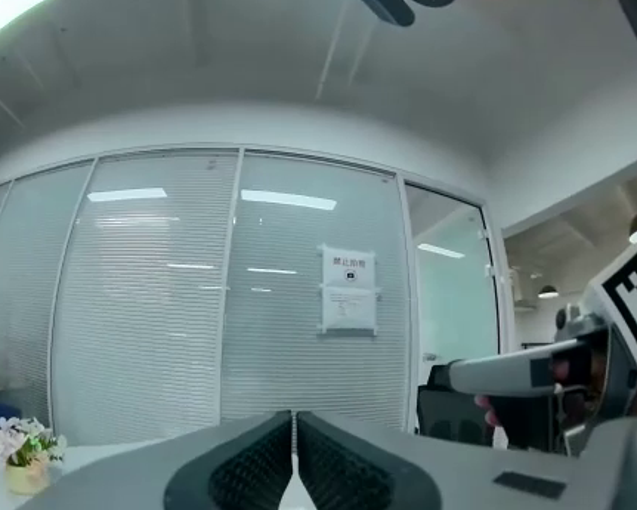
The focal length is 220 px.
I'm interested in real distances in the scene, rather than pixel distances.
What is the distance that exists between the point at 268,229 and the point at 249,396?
93.8cm

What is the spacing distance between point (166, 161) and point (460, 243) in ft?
7.536

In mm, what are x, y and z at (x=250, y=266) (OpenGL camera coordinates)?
(-373, -59, -1193)

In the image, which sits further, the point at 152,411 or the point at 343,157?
the point at 343,157

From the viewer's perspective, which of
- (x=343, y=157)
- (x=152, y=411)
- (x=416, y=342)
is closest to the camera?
(x=152, y=411)

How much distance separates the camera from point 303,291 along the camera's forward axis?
3.984 feet

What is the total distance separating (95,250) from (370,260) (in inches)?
68.65

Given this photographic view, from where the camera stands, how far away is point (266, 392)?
0.985 metres

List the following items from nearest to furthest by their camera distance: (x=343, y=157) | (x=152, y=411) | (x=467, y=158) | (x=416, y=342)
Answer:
(x=152, y=411), (x=416, y=342), (x=343, y=157), (x=467, y=158)

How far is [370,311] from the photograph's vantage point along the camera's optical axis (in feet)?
4.162

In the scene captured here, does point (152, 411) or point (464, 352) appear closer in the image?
point (152, 411)

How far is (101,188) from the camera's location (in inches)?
46.06

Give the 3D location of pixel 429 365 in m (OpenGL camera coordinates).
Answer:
(0.769, -0.714, -1.321)

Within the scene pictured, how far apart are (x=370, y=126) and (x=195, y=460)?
85.08 inches

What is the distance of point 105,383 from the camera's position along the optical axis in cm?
78.4

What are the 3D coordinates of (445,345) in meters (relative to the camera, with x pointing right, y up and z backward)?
(0.920, -0.602, -1.408)

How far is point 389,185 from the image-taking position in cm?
163.8

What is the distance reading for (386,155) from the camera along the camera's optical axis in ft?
5.685

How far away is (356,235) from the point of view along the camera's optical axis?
1.418 meters

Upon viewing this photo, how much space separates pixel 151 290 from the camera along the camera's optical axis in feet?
3.392

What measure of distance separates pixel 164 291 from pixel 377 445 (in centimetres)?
132.0

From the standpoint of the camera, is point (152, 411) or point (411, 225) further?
point (411, 225)

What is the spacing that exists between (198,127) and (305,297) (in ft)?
4.872
